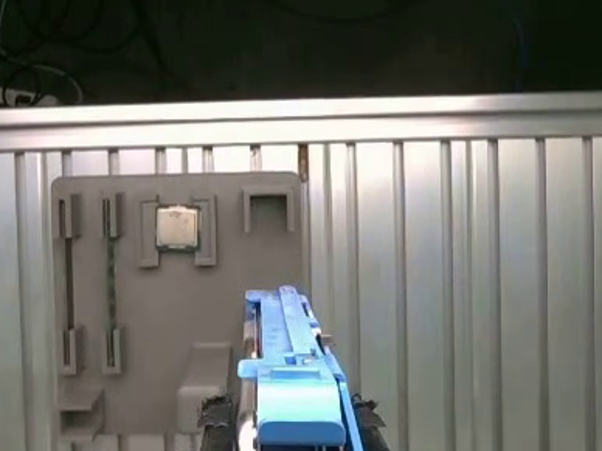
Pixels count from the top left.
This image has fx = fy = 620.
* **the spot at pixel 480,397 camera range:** 53.9 cm
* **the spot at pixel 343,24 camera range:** 133.2 cm
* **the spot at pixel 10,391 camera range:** 50.8 cm
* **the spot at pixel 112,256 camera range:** 49.2 cm
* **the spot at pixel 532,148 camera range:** 53.0 cm
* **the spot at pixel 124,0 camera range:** 129.1 cm
